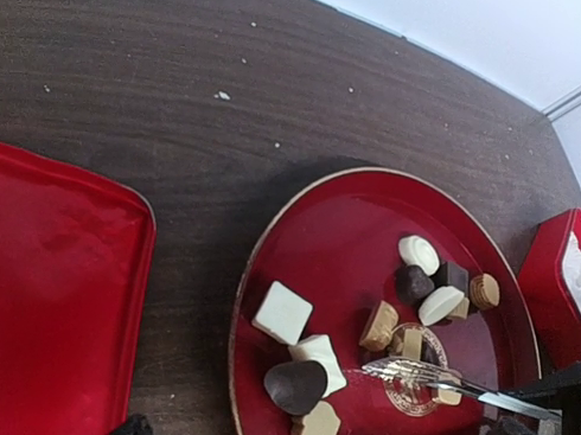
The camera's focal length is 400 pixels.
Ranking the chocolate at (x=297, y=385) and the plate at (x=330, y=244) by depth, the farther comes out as the plate.
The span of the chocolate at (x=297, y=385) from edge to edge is thirty-one millimetres.
